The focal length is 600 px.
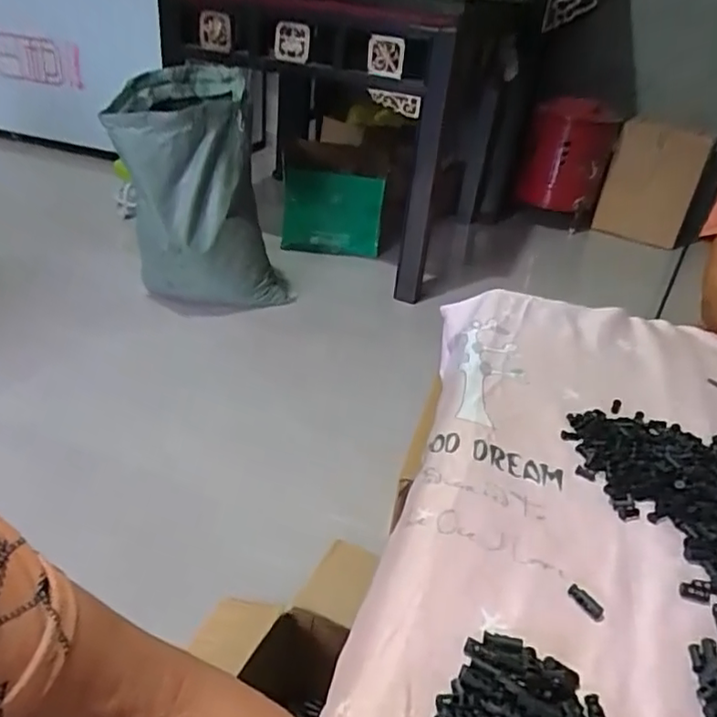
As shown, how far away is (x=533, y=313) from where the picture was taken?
0.796 metres

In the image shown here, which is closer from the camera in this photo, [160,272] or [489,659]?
[489,659]

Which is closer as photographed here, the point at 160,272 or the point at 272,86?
the point at 160,272

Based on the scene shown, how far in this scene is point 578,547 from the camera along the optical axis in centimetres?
45.6

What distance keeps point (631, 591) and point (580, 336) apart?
396 millimetres

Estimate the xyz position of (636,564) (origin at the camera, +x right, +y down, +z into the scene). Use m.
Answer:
(0.206, 0.153, 0.448)

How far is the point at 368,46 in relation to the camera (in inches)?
57.19

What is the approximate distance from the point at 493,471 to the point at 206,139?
47.27 inches

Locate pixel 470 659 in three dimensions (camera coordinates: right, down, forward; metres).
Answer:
(0.068, 0.184, 0.369)

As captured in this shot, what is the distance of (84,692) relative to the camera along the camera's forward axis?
0.881ft

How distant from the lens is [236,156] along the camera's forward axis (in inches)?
55.42

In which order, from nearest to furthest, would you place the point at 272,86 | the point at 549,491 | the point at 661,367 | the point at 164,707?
the point at 164,707 < the point at 549,491 < the point at 661,367 < the point at 272,86

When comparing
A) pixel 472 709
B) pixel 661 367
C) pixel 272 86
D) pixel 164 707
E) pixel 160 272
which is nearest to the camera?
pixel 164 707

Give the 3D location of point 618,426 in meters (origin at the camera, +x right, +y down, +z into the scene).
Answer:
(0.246, 0.064, 0.572)

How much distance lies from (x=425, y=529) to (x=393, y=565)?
41 millimetres

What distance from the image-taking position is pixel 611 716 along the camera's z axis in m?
0.346

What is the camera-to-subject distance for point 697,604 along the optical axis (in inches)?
16.51

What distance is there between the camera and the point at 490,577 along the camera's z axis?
16.61 inches

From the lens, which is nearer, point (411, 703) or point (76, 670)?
point (76, 670)

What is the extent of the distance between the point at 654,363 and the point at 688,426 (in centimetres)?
11.8

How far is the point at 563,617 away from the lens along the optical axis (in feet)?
1.316

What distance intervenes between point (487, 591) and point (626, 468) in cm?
19.2

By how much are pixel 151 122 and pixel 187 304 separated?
51.8cm
